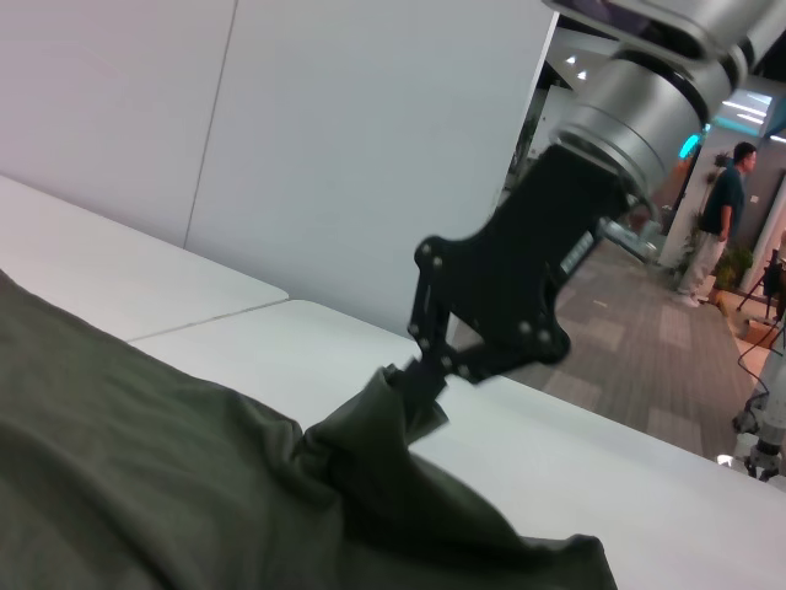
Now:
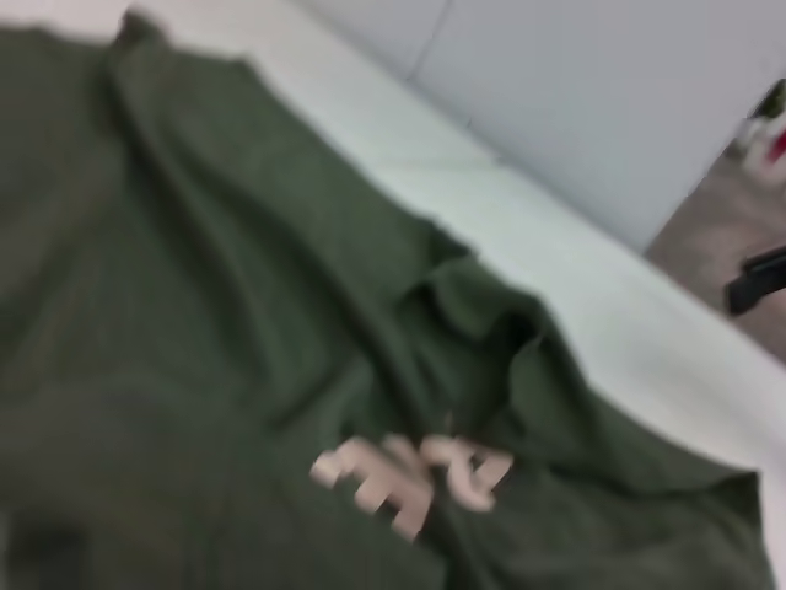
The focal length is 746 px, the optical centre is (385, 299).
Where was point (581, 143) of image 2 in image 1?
[361, 261]
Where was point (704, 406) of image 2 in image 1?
[537, 482]
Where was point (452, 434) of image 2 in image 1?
out of view
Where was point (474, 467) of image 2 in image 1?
out of view
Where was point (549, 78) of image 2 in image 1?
[313, 210]
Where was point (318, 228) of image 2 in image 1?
[81, 433]
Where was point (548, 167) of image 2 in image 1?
[339, 292]
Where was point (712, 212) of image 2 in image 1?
hidden
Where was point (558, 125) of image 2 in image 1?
[335, 251]
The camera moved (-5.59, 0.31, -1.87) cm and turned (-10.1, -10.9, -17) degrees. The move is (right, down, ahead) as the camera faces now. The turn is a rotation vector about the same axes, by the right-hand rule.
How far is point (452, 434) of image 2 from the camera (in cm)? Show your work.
In image 1: out of view, so can't triangulate
Estimated depth ≈ 40.6 cm
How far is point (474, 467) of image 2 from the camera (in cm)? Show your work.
In image 1: out of view, so can't triangulate
Estimated depth ≈ 39.2 cm
